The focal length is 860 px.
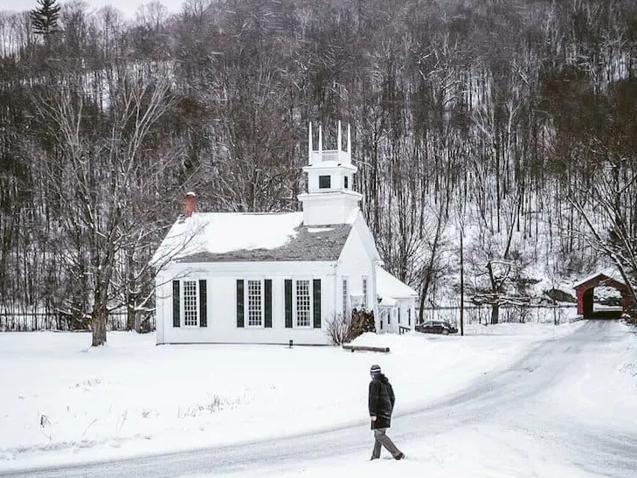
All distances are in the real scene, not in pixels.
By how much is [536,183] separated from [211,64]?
1139 inches

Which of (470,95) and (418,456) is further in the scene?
(470,95)

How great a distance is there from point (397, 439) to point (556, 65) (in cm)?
6478

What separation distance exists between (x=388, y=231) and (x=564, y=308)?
1317 centimetres

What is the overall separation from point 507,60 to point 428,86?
787 cm

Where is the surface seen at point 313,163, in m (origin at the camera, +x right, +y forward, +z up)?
(-0.25, 41.75, 3.65)

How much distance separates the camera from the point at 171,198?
4158cm

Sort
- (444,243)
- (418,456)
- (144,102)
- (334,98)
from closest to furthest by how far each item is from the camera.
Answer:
(418,456)
(144,102)
(444,243)
(334,98)

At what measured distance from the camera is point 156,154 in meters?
58.0

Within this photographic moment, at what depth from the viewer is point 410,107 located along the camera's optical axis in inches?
2889

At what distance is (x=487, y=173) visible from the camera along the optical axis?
231 ft

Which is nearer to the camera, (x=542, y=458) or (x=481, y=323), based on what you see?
(x=542, y=458)

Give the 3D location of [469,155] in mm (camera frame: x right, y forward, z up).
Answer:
(12629, 71825, 7008)

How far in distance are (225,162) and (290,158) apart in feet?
23.1

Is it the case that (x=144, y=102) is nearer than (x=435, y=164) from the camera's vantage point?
Yes

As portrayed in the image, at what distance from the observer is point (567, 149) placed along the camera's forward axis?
44.3 metres

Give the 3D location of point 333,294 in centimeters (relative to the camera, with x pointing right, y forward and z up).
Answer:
(65, 3750, -240)

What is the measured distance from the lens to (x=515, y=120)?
68640mm

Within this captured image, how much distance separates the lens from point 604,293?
64099mm

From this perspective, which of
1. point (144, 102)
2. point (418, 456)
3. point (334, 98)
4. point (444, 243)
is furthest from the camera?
point (334, 98)

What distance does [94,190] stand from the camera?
3439 centimetres

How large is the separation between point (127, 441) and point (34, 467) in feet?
7.85

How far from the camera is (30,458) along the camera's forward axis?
593 inches
